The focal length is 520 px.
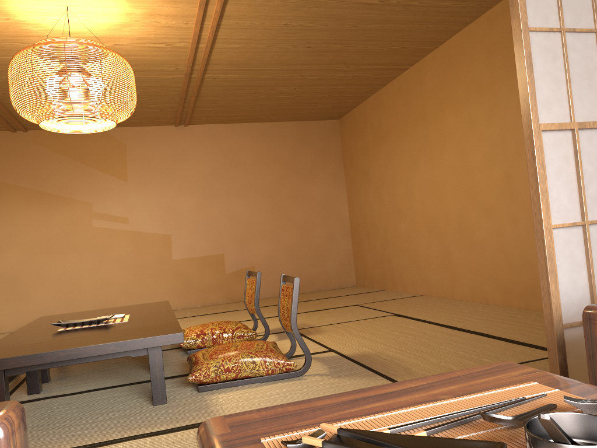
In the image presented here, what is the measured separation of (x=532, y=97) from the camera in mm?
1510

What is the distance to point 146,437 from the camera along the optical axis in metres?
2.12

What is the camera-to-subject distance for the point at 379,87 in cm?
626

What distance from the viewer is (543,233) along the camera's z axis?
1.51m

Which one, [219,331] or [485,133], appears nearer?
[219,331]

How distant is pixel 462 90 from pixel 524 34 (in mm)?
3443

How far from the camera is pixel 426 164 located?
5.48m

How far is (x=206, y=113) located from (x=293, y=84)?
4.59 feet

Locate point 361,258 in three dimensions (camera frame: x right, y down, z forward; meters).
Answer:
(0.90, 0.35, 7.41)

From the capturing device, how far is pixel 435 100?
5.20 metres

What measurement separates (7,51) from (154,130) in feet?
9.36

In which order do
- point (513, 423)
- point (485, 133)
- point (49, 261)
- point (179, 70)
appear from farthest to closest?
1. point (49, 261)
2. point (179, 70)
3. point (485, 133)
4. point (513, 423)

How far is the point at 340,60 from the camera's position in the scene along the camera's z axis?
5.17 m

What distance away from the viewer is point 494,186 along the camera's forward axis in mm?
4466

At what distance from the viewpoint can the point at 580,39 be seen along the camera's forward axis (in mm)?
3142

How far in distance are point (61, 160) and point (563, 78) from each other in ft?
19.4

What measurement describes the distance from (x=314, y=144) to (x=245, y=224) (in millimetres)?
1571

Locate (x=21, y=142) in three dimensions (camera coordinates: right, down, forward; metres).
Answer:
(-3.49, -1.16, 6.53)

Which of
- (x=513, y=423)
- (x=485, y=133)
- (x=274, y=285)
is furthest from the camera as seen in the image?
(x=274, y=285)

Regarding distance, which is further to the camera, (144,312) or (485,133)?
(485,133)

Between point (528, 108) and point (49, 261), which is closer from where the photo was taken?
point (528, 108)

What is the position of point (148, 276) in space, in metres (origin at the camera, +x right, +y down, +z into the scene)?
(-2.00, 0.56, 6.88)

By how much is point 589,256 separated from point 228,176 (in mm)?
6044
